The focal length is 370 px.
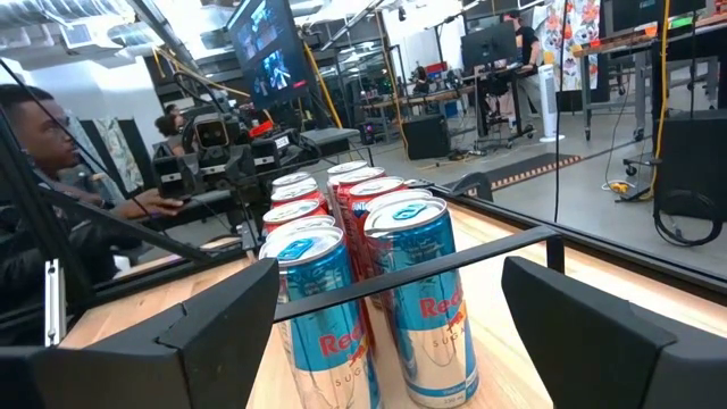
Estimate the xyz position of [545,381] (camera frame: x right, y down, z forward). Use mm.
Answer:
(44, 42, 87)

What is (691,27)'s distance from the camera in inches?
85.91

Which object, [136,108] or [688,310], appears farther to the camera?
[136,108]

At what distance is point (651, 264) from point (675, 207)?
2051 millimetres

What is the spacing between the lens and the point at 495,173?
11.860 ft

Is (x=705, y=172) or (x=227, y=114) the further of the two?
(x=705, y=172)

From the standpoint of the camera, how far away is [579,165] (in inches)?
130.53

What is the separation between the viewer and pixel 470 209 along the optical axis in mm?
697

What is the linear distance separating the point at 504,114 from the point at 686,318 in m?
4.801

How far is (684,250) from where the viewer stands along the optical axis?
1733 millimetres

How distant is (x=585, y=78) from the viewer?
3.864 m

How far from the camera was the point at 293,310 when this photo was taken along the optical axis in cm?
17.8

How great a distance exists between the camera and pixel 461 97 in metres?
4.861

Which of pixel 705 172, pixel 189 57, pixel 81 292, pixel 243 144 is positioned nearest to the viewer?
pixel 243 144

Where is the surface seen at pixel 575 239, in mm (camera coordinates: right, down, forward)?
(278, 41, 473)

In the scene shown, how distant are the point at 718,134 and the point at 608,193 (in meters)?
0.890

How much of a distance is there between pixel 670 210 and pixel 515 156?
2.128 metres
